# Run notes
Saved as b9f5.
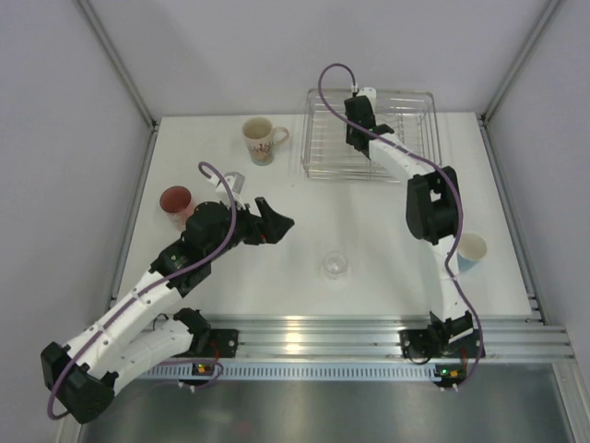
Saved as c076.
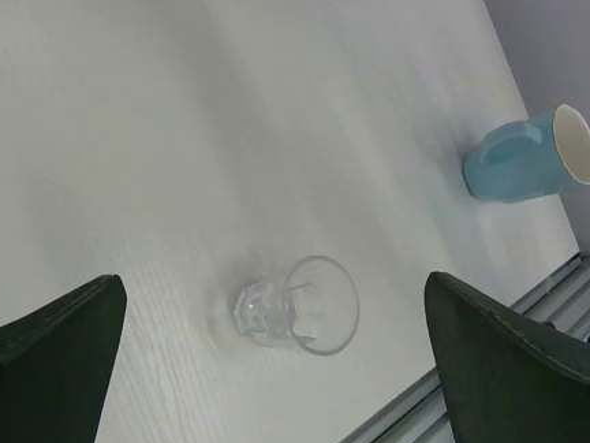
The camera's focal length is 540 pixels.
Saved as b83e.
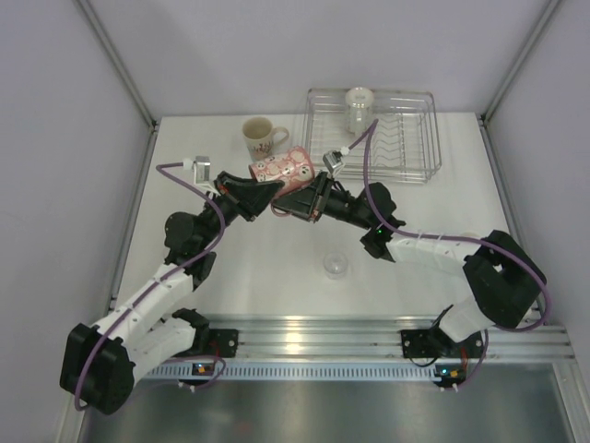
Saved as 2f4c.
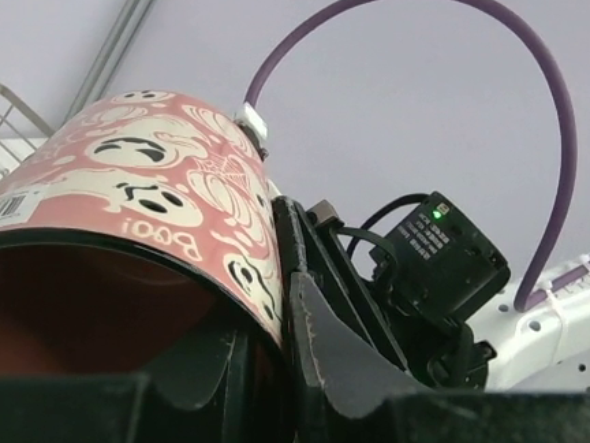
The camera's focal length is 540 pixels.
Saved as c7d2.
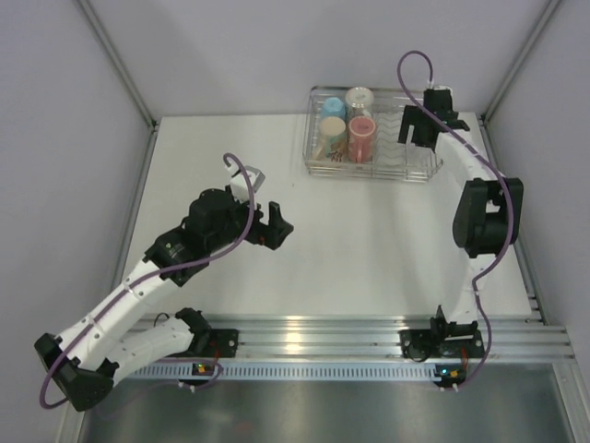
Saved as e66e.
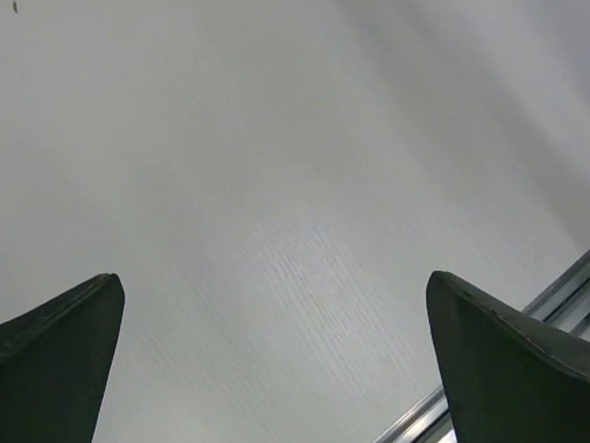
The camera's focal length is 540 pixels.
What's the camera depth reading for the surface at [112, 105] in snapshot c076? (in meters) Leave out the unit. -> 0.358
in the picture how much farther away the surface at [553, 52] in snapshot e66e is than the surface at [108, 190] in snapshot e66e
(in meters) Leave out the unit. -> 0.158
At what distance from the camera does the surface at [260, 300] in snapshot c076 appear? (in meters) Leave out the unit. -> 0.355
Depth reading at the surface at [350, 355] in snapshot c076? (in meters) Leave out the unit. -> 0.437
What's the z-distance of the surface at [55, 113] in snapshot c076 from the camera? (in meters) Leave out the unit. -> 0.332
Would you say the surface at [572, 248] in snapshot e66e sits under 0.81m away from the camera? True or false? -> True
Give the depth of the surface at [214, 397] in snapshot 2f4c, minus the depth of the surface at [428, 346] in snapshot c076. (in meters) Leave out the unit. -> -0.429
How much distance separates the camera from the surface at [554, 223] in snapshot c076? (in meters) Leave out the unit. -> 0.693
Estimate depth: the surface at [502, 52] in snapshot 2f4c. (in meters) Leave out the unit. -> 0.732
